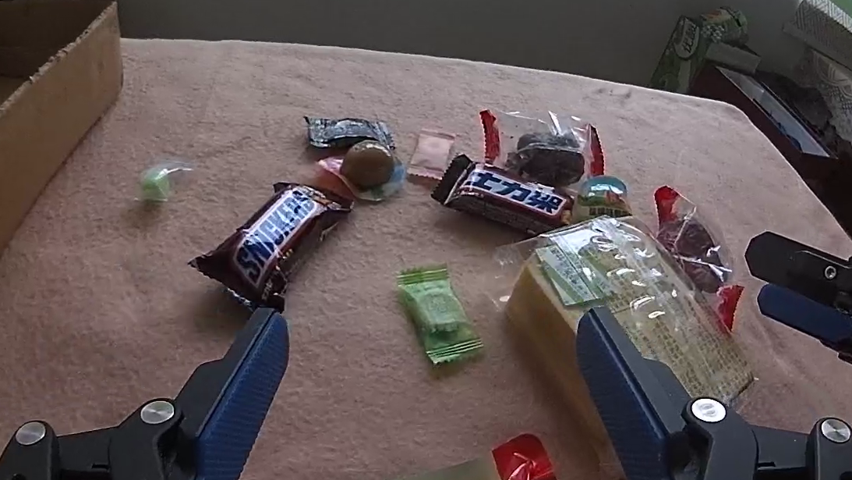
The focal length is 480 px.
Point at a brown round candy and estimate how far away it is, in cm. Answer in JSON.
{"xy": [365, 163], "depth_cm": 24.9}
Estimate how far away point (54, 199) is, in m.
0.188
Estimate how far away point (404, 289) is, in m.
0.202
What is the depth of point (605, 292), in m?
0.180
